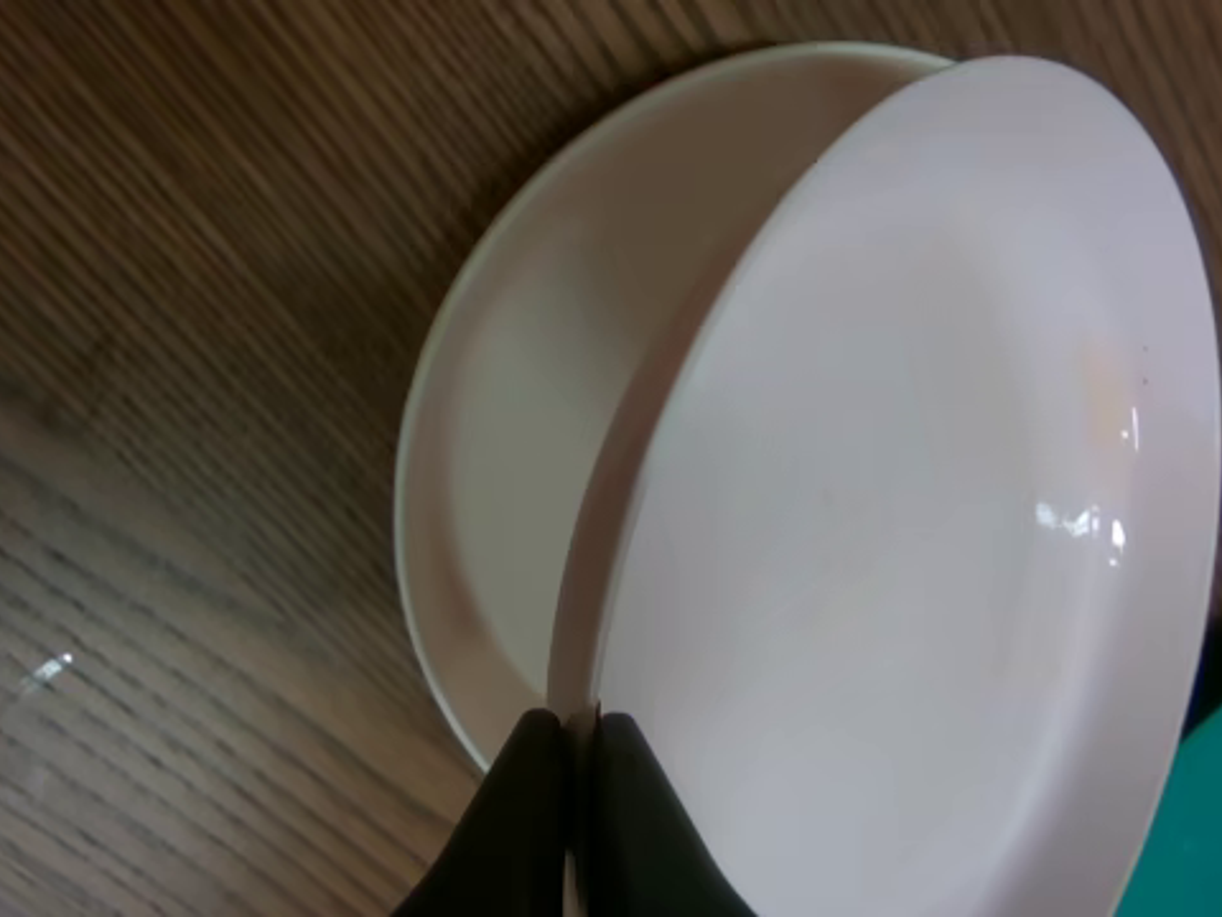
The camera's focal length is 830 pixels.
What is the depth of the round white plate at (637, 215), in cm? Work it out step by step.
Physical size ≈ 14.6 cm
Opposite edges: (410, 631), (780, 48)
Apparent size = √((780 - 410)² + (631 - 48)²) = 690 px
Depth = focal length × physical size / apparent size = 830 × 14.6 / 690 = 17.6 cm
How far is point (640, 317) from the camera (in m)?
0.178
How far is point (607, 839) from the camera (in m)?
0.067
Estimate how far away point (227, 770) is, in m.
0.191
